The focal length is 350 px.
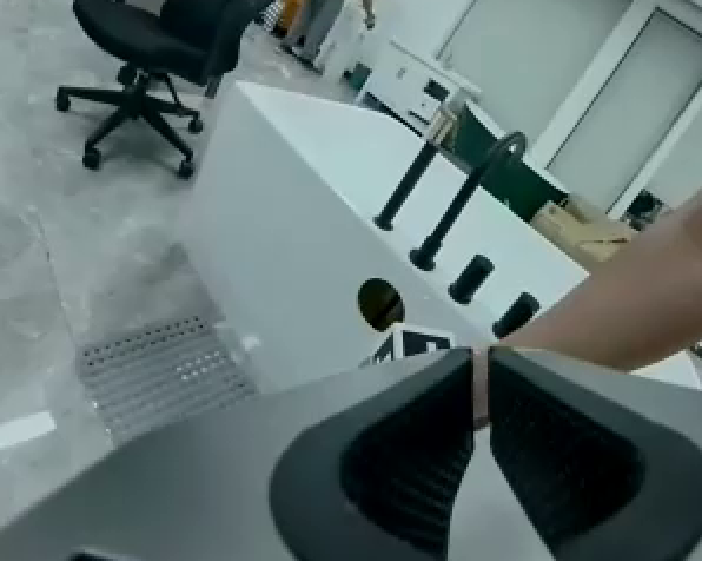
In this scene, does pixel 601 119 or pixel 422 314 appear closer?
pixel 422 314

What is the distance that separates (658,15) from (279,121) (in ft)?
12.307

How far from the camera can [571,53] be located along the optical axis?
250.8 cm

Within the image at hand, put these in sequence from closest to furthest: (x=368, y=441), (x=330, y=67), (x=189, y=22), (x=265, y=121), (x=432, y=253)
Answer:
(x=368, y=441)
(x=432, y=253)
(x=265, y=121)
(x=189, y=22)
(x=330, y=67)

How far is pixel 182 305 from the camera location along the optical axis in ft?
3.454

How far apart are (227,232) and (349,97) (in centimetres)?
309.0

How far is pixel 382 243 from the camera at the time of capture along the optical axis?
0.658 m

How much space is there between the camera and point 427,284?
0.619 m

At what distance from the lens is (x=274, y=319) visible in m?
0.936

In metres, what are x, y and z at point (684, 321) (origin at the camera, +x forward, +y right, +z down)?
(0.184, 0.225, 0.046)

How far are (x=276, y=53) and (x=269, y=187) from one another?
3.581m

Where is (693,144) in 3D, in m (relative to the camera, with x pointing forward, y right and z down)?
(2.052, 3.048, -1.088)

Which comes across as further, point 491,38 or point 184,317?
point 491,38

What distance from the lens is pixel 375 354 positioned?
353 mm

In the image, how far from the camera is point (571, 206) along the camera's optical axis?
237.3 centimetres

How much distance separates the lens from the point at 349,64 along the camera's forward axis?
3856 millimetres

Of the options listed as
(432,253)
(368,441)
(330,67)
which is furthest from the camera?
(330,67)

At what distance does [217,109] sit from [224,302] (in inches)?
53.98

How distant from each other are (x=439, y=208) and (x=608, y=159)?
2.948 meters

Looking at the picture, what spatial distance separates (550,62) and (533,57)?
0.188 metres

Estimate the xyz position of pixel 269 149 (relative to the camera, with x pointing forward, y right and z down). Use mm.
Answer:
(810, -197, -288)

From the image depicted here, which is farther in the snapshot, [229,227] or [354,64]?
[354,64]

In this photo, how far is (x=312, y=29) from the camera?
3.529 metres
